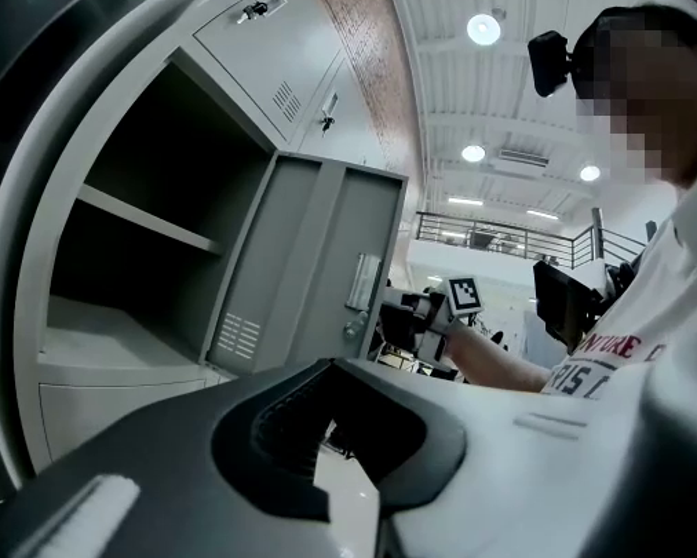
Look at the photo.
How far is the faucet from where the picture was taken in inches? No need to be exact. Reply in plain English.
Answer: I can't find the faucet in this picture.
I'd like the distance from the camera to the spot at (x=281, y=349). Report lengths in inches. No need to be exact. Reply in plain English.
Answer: Looks like 12 inches.
